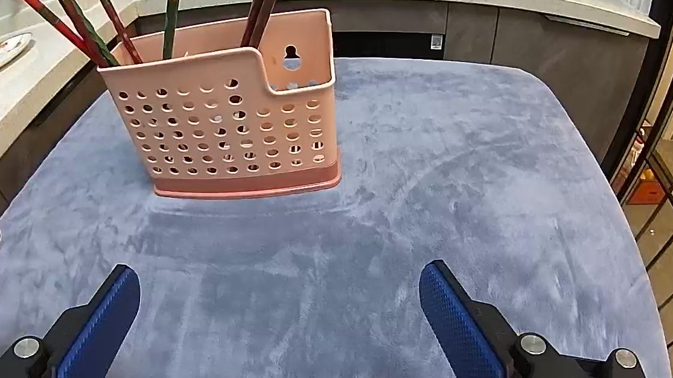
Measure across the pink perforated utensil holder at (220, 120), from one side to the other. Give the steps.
Real span ≈ 15.8 cm
Edge pixels: (212, 22), (232, 197)
Span in the image = √((232 - 212)² + (197 - 22)²) = 176 px
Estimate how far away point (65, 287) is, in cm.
28.3
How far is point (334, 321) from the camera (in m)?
0.242
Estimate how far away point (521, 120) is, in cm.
37.2
